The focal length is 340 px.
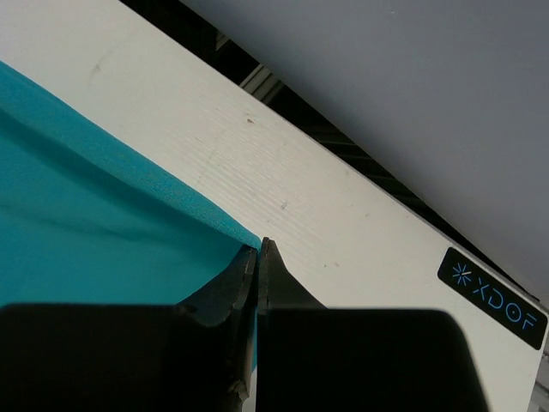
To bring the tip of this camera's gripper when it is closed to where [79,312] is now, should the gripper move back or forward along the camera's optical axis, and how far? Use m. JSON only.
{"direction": "back", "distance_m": 0.116}

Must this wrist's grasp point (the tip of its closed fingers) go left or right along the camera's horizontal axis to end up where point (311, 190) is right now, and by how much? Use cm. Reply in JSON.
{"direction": "right", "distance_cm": 3.7}

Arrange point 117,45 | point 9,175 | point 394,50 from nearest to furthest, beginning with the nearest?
point 9,175 < point 394,50 < point 117,45

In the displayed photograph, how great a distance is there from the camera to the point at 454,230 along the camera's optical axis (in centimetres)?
32.2

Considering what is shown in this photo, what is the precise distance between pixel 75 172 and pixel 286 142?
0.539ft

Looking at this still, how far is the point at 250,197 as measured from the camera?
0.270 meters

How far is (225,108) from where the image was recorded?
28.9 cm

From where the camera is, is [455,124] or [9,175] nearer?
[9,175]

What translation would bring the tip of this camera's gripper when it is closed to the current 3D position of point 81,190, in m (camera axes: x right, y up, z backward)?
(-0.107, 0.028, -0.046)

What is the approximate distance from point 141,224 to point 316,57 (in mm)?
192

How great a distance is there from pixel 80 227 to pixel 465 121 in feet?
0.848

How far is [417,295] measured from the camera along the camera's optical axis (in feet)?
0.905

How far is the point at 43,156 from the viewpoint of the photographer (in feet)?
0.639

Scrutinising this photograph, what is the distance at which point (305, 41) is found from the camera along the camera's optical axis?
26.9 cm

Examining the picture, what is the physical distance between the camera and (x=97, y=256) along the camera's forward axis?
0.192 meters

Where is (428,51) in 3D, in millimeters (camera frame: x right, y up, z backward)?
(98, 102, -211)

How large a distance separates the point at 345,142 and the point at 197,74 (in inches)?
5.96

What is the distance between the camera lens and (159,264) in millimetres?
193

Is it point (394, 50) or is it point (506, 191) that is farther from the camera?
point (506, 191)

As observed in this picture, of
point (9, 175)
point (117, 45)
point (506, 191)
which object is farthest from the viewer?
point (117, 45)

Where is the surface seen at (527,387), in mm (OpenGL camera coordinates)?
(207, -144, -273)

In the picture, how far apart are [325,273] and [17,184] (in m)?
0.211

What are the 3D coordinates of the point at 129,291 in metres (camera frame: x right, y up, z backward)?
(-0.082, -0.045, -0.188)

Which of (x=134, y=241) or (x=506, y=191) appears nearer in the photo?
(x=134, y=241)

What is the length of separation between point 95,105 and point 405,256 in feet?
0.925

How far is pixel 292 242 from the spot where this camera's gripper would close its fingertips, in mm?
119

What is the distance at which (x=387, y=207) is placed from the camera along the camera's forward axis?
0.968 feet
